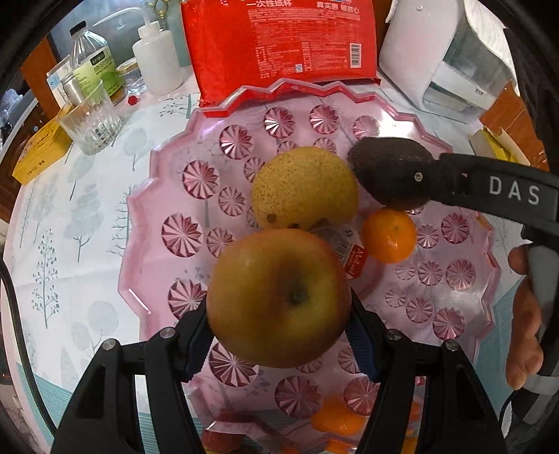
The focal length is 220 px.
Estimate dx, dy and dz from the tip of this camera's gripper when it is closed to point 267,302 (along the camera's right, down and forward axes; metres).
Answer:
(-0.003, -0.013, -0.061)

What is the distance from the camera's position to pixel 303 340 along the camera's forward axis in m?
0.073

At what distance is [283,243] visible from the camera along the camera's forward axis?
0.082 m

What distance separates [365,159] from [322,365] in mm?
142

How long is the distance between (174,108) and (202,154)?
17.1cm

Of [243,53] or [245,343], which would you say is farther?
[243,53]

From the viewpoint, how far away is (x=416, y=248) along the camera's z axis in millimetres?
163

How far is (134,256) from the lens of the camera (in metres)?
0.098

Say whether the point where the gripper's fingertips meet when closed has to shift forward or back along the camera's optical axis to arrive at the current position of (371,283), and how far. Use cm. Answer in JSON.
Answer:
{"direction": "forward", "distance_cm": 3.5}

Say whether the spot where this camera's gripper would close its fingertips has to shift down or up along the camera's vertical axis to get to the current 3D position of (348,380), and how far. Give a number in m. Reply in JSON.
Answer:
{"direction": "down", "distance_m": 0.057}

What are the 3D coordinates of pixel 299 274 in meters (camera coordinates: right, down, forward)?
(0.008, 0.014, 0.078)

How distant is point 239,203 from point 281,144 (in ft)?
0.213

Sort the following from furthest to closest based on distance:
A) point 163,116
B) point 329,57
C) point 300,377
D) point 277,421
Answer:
point 163,116 > point 329,57 > point 300,377 > point 277,421

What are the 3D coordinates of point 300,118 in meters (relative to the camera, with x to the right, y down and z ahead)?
(0.020, -0.106, 0.171)

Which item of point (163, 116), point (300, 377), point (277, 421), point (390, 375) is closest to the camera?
point (390, 375)

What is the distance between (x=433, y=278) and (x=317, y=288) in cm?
13.2

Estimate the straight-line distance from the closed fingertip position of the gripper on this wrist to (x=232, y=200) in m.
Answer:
0.077

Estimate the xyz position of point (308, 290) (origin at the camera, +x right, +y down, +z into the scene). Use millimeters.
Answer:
(11, 20, 79)

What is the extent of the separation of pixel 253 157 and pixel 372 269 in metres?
0.137

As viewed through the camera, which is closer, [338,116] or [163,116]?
[338,116]

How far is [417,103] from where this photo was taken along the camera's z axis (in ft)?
0.841

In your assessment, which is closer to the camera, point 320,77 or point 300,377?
point 300,377

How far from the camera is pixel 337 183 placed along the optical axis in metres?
0.123

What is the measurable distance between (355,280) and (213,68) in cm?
25.7

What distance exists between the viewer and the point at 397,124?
0.160m

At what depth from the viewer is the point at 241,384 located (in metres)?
0.093

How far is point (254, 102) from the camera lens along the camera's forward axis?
0.494 ft
